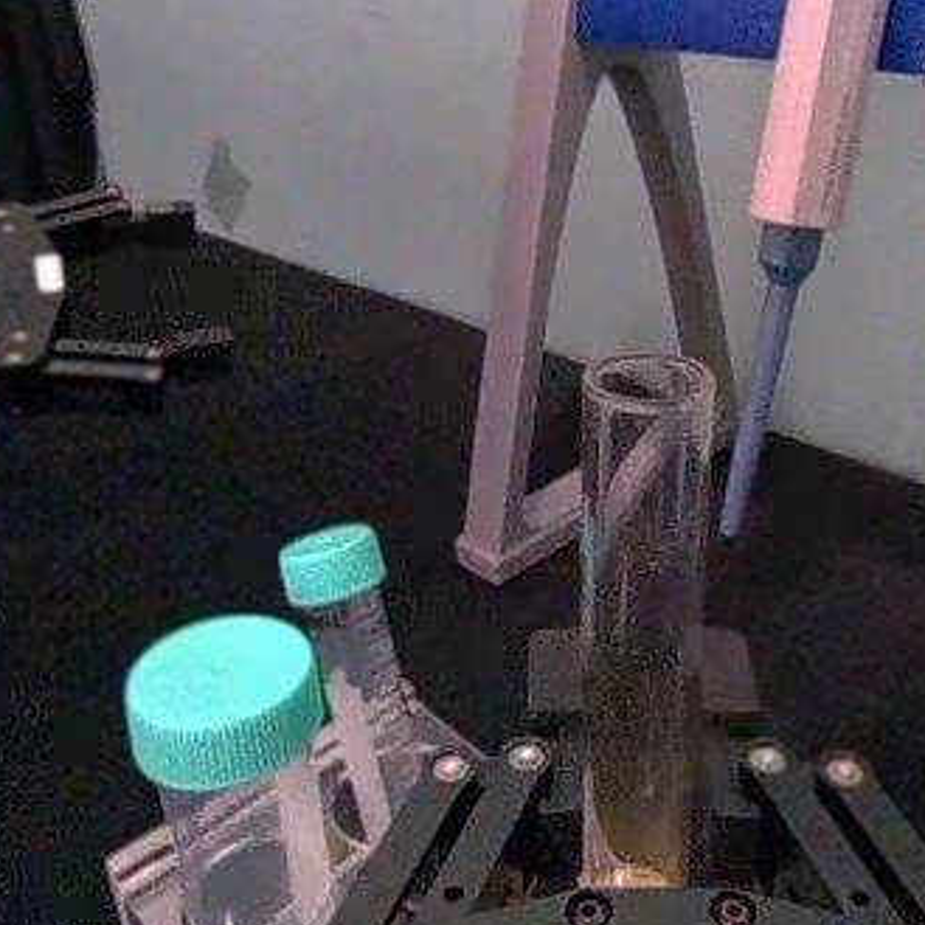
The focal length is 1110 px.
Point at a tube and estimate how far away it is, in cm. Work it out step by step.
Pixel: (645, 608)
Edge pixels: (580, 620), (701, 621)
Span in pixels = sqrt((701 - 580)**2 + (621 - 620)**2) = 121 px
True span ~ 1.5 cm
Depth = focal length * true span / span in pixels = 1110 * 1.5 / 121 = 13.8 cm
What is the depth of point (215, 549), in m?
0.47
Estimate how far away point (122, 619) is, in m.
0.42
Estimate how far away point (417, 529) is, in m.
0.48
